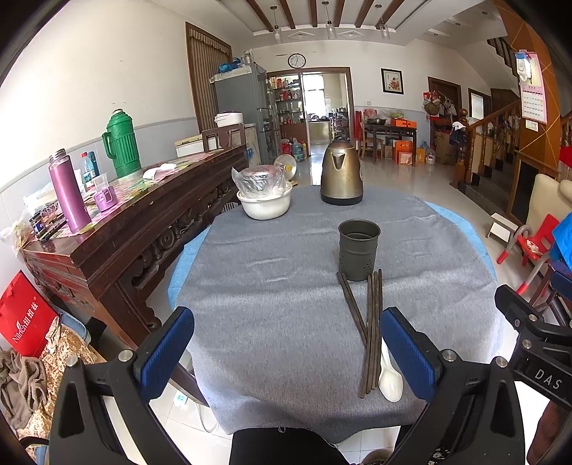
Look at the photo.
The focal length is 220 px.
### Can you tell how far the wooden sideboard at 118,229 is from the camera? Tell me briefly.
I'd estimate 0.372 m.

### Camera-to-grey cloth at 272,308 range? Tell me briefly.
Close to 0.372 m.

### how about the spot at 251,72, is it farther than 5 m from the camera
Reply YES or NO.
NO

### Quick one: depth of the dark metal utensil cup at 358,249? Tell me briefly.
Around 0.370 m.

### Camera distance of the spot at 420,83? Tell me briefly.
I'd say 2.999 m.

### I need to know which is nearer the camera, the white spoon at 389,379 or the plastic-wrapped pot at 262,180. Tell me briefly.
Should be the white spoon.

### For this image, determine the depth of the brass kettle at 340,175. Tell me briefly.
Around 0.660 m.

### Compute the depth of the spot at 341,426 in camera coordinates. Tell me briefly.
About 0.198 m from the camera.

